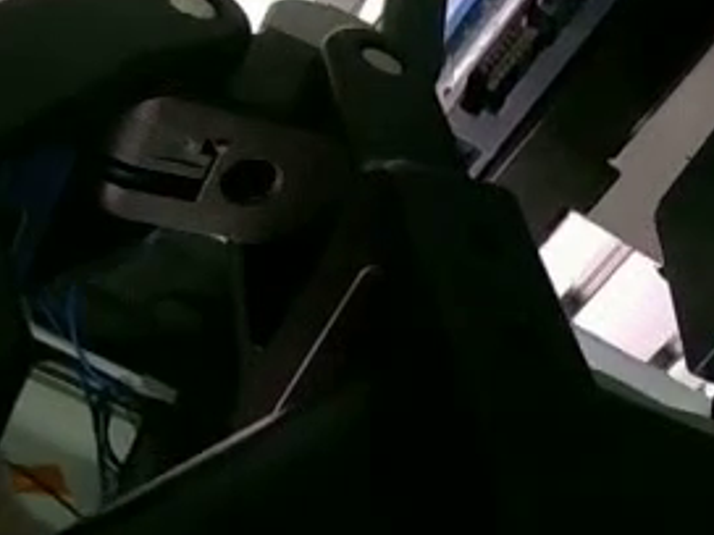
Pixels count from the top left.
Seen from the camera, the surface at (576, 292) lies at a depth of 33.6 cm.
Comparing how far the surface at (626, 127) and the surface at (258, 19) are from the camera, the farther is the surface at (258, 19).
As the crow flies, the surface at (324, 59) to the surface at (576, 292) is 23.5 cm.
